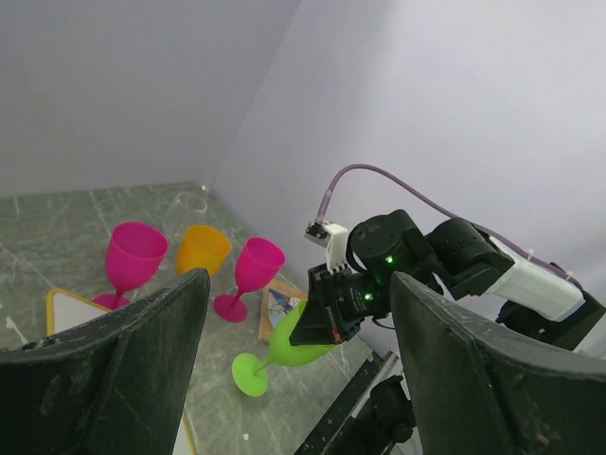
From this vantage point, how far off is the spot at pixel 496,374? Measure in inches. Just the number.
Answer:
2.8
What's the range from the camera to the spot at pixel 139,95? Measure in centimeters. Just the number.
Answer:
76.6
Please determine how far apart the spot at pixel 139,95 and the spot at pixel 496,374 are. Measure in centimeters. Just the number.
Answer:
84.8
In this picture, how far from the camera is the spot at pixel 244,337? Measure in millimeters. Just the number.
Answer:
734
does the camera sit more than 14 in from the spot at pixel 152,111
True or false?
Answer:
True
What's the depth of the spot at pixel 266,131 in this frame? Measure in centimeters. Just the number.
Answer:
102.1
